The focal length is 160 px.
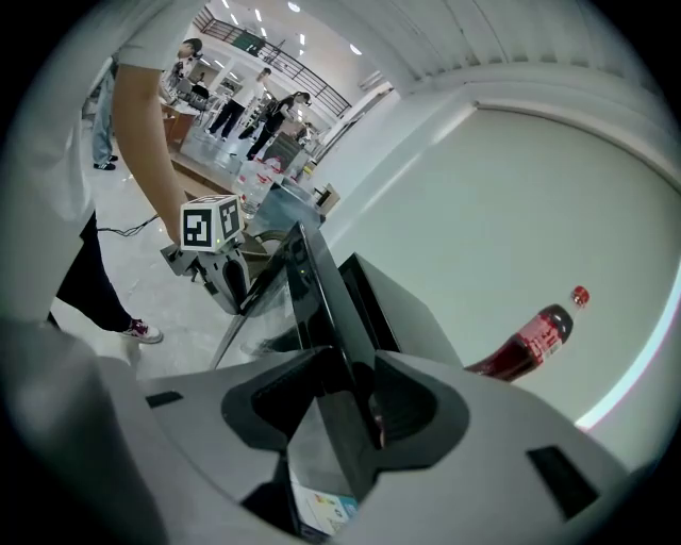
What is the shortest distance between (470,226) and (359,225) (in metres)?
0.88

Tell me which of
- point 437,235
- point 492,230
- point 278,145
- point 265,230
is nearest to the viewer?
point 492,230

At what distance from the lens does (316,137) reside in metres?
4.36

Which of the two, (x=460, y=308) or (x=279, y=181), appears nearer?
(x=460, y=308)

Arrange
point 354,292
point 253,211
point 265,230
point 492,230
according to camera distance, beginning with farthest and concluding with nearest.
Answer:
point 253,211
point 265,230
point 492,230
point 354,292

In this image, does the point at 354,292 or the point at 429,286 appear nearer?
the point at 354,292

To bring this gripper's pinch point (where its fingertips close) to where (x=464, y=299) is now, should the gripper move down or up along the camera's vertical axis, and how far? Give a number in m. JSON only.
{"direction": "down", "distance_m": 0.058}

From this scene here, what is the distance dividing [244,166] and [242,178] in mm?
148

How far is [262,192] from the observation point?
159.2cm

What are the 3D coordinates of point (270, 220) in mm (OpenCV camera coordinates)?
(-614, -437, 1224)

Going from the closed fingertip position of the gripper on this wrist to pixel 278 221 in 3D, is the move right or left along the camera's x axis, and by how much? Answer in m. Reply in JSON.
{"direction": "left", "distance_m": 0.548}

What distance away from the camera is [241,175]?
1.58 meters

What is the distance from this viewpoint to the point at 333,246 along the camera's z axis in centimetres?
152.0

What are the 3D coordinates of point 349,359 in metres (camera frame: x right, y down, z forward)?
(0.003, 0.058, 0.101)

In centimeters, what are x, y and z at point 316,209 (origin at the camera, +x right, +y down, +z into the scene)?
(-25.0, -56.8, 134.5)

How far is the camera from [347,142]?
2.24 metres

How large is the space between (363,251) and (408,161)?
0.87 meters

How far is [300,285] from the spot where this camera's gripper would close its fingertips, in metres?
0.06

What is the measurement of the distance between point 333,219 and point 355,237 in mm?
264

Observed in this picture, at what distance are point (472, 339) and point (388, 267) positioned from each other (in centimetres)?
59.0

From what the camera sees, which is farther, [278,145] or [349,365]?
[278,145]

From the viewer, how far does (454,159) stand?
844 millimetres

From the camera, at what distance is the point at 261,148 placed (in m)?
2.20

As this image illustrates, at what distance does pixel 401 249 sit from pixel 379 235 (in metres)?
0.25

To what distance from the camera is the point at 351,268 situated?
0.26 metres

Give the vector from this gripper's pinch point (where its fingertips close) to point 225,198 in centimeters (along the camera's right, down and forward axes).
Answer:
(-16.9, -16.4, 8.5)

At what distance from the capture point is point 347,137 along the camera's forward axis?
7.940 ft
